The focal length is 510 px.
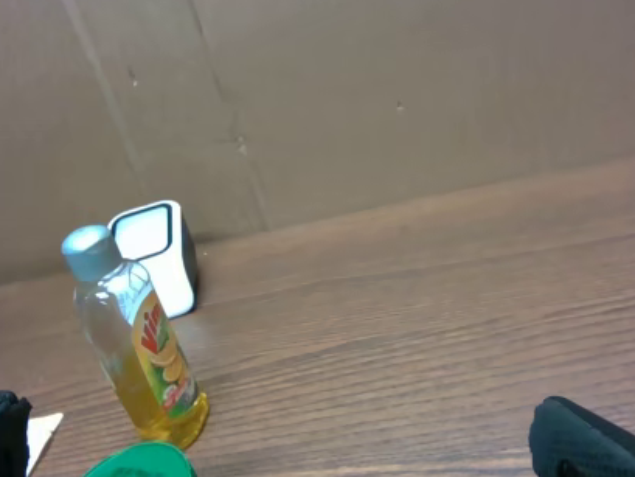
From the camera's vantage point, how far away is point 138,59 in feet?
1.87

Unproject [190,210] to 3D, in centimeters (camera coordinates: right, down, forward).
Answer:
(-16.8, -3.7, 65.6)

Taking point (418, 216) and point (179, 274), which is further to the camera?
point (418, 216)

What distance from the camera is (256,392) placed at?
0.38 meters

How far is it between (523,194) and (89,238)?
0.45 m

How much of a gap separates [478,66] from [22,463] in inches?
22.05

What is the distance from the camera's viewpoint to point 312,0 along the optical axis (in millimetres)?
530

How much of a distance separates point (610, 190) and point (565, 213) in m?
0.06

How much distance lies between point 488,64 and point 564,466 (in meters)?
0.53

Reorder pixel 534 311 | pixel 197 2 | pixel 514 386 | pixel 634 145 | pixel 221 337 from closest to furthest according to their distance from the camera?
pixel 514 386
pixel 534 311
pixel 221 337
pixel 197 2
pixel 634 145

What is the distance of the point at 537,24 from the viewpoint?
20.71 inches

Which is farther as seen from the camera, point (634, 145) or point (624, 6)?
point (634, 145)

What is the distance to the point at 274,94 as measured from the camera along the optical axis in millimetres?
578

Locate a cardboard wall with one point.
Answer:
[423,66]

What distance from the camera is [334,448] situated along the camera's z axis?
0.32 metres

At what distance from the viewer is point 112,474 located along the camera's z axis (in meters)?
0.23

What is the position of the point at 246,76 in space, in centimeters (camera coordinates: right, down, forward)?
(-8.2, -18.5, 57.1)

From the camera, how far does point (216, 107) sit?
590mm
